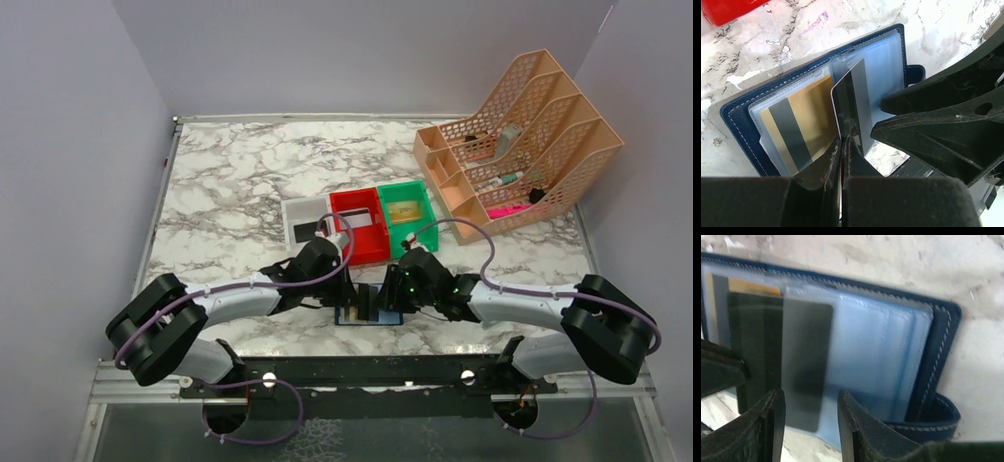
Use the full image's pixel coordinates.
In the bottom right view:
[INFO] nearer of point [809, 459] and the black card located at [803, 359]: the black card located at [803, 359]
[INFO] depth at point [710, 243]: 17.3 centimetres
[INFO] camera-to-point [920, 418] distance: 13.1 centimetres
[INFO] point [726, 237] vs point [929, 266] closest: point [929, 266]
[INFO] point-to-point distance the black card located at [803, 359]–point [929, 266]: 7.5 centimetres
